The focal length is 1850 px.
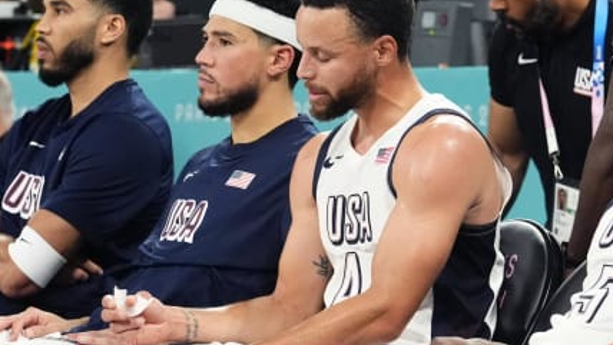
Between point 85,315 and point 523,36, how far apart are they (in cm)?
176

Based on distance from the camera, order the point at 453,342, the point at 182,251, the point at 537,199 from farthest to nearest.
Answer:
1. the point at 537,199
2. the point at 182,251
3. the point at 453,342

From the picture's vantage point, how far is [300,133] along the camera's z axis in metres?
5.82

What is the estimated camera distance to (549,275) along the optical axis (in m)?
5.21

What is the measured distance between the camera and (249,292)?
18.5ft

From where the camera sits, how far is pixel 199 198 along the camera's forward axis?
5.78 metres

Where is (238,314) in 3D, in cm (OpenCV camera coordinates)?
(-20, 41, 540)

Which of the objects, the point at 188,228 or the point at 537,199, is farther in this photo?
the point at 537,199

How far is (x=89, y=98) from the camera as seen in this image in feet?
21.1

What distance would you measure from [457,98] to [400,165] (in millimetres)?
2599

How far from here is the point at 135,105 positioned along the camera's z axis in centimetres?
630

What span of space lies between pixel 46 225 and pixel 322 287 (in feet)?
3.85

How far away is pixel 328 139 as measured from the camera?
536cm

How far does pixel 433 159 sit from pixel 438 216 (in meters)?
0.16

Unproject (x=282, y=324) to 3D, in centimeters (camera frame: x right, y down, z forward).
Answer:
(-7, 44, 533)

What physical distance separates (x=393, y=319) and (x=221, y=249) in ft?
3.18

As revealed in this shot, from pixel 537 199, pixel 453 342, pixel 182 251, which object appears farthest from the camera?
pixel 537 199

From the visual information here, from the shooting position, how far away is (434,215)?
4805 millimetres

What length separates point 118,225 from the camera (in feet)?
20.2

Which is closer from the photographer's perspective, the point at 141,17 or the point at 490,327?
the point at 490,327

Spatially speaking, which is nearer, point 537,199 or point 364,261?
point 364,261

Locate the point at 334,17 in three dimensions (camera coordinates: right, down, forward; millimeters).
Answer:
(79, -439, 5241)

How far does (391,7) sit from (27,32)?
16.7 feet
